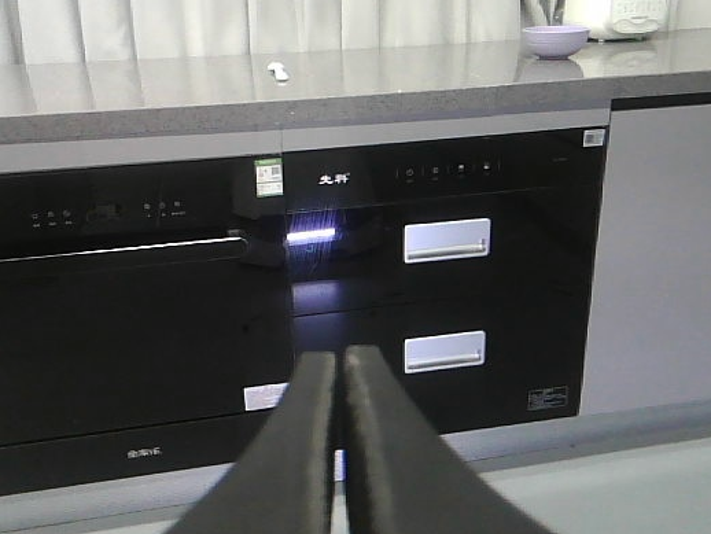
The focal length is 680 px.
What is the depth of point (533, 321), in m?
1.35
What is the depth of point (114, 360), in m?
1.22
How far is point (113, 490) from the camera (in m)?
1.34
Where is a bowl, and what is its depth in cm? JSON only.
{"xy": [552, 43], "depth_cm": 136.0}
